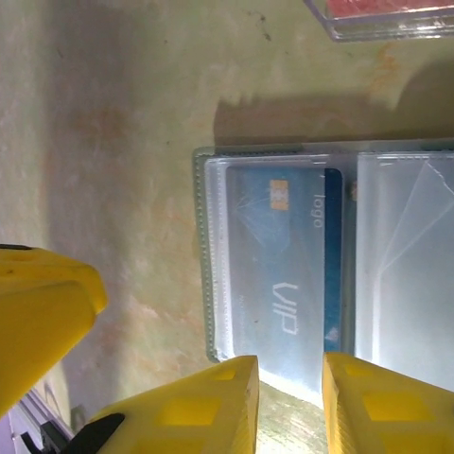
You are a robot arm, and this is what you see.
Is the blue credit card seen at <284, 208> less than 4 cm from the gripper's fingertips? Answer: no
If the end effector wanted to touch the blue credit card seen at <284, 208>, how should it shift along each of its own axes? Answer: left: 0.2 cm, then up: 2.2 cm, then forward: 5.6 cm
